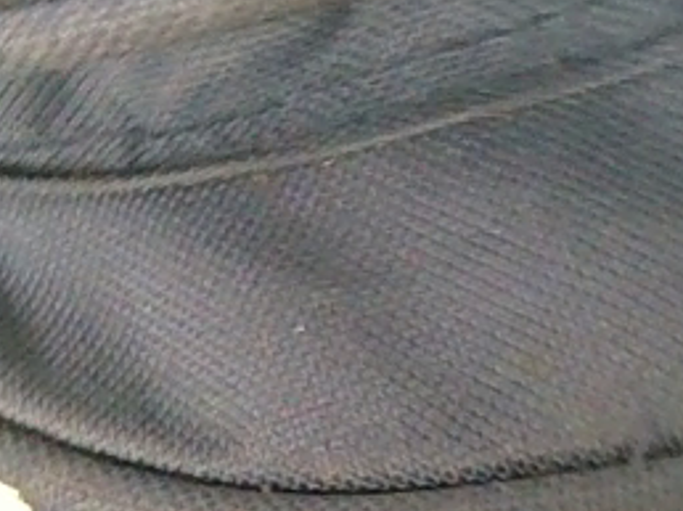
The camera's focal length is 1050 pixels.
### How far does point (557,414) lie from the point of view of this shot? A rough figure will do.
Roughly 3 in.

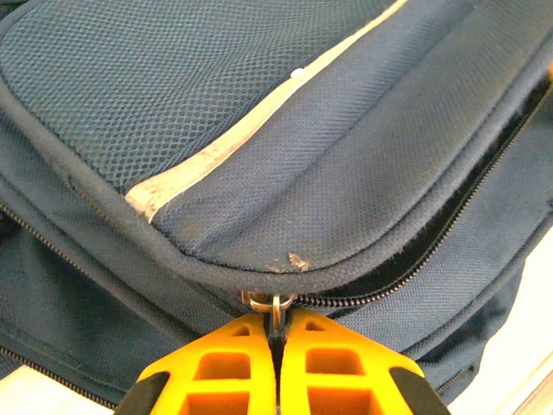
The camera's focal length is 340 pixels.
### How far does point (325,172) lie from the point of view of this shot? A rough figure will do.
Roughly 3 in.

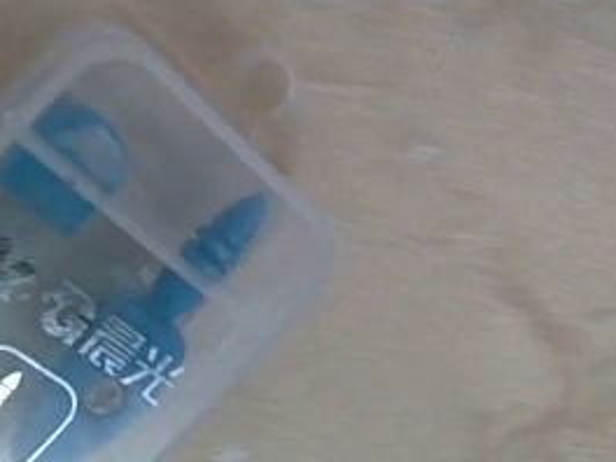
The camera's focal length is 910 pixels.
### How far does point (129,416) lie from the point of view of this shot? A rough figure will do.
Roughly 5 in.

